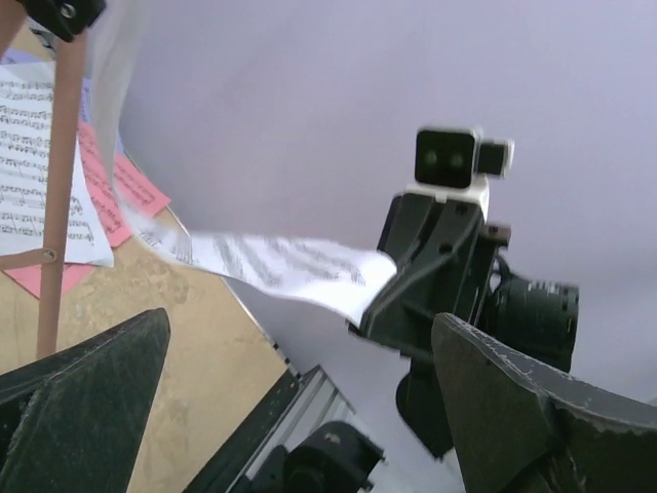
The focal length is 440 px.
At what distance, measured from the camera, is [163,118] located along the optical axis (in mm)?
731

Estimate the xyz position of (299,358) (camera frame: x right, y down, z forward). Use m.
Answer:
(-0.049, 0.188, 0.737)

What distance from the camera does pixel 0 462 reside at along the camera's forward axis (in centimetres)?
6.9

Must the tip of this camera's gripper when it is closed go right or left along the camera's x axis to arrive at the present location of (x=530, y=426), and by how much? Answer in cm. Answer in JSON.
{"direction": "right", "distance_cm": 4.7}

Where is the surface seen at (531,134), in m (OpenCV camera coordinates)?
(0.260, -0.144, 0.572)

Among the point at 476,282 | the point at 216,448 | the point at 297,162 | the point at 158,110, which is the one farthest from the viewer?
the point at 158,110

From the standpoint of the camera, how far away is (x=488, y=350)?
0.11 metres

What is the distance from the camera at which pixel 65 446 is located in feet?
0.28

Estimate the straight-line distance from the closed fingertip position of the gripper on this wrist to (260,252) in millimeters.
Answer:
56

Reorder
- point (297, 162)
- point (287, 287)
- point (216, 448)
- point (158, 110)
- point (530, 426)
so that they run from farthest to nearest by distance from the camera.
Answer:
point (158, 110) > point (297, 162) > point (216, 448) > point (287, 287) > point (530, 426)

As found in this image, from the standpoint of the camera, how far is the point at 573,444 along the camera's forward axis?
0.07 metres

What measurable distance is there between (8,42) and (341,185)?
0.47 m

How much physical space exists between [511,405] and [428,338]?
0.543ft

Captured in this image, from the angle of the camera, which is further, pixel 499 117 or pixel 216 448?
pixel 499 117

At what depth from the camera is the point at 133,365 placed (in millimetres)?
119

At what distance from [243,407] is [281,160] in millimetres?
358

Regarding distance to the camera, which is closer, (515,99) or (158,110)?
(515,99)

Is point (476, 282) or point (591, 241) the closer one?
point (476, 282)

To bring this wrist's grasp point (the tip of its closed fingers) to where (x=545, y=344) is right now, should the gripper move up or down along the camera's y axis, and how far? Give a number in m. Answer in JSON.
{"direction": "down", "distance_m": 0.044}

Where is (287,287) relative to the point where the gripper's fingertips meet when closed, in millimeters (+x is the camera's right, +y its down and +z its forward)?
(-7, -8, 37)

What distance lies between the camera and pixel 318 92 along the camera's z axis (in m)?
0.65

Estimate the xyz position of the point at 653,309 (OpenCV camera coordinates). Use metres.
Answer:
(0.413, 0.080, 0.564)

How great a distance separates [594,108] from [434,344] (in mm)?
535

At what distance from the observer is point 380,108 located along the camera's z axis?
62.4 cm

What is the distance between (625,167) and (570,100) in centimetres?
10.7

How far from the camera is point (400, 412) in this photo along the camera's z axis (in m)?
0.34

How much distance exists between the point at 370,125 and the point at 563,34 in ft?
0.85
